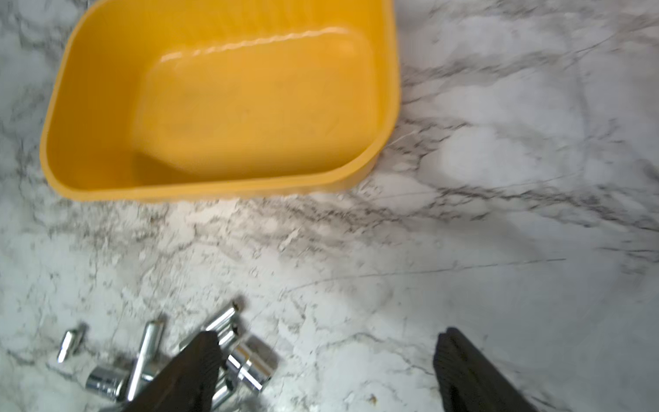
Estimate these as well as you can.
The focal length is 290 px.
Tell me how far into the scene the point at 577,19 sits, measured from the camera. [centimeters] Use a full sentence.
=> Along the camera's viewing axis, the point at 577,19 is 22 centimeters out.
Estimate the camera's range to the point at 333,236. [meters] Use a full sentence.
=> Looking through the camera, the point at 333,236 is about 0.22 meters away.
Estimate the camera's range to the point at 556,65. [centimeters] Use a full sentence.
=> The point at 556,65 has a depth from the camera of 21 centimeters.
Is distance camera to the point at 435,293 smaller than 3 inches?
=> no
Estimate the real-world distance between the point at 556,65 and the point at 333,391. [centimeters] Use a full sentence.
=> A straight line from the point at 556,65 to the point at 333,391 would be 27 centimeters long.
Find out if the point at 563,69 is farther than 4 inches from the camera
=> yes
